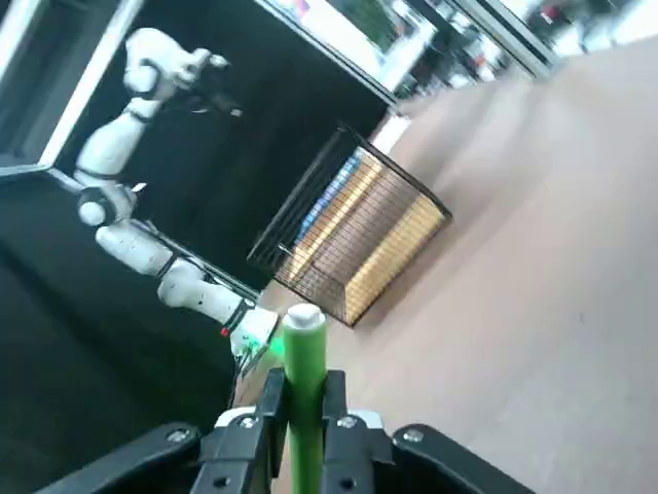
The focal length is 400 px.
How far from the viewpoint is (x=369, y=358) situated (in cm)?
66.4

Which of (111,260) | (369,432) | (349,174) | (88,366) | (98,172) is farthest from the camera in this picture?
(111,260)

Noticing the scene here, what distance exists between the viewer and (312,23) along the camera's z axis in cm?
175.4

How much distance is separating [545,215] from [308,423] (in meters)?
0.460

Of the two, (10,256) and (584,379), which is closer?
(584,379)

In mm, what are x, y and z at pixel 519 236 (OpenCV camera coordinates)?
(244, -16, 512)

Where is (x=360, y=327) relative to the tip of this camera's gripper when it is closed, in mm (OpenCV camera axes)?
(66, 97, 612)

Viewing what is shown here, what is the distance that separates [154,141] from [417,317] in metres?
1.571

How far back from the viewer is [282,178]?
188.7cm

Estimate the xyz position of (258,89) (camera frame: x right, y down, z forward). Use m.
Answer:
(-0.320, -0.712, 1.768)

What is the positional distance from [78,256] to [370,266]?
1049 mm

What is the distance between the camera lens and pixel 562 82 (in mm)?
648

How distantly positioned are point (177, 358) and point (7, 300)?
1.578 feet

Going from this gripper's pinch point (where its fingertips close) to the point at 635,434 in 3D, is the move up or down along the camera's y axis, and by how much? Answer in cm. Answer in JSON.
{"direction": "down", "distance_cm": 7.4}

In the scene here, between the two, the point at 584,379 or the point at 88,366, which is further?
the point at 88,366

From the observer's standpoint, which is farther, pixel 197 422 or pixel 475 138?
pixel 197 422

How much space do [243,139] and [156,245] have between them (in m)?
0.761

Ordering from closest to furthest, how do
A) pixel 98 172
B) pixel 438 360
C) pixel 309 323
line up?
pixel 309 323 → pixel 438 360 → pixel 98 172

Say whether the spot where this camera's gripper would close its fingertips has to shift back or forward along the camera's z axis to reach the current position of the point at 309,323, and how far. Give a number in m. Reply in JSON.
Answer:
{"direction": "back", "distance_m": 0.025}

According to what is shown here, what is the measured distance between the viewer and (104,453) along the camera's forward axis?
91.5cm

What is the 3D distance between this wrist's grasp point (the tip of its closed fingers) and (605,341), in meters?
0.297

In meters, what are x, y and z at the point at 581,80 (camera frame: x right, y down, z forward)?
(0.383, -0.257, 0.603)

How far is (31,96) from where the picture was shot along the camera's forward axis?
158.7 centimetres

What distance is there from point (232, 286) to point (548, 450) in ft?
5.672

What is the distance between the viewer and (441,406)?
453 mm

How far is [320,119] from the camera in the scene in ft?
6.051

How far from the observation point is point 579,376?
33.2 centimetres
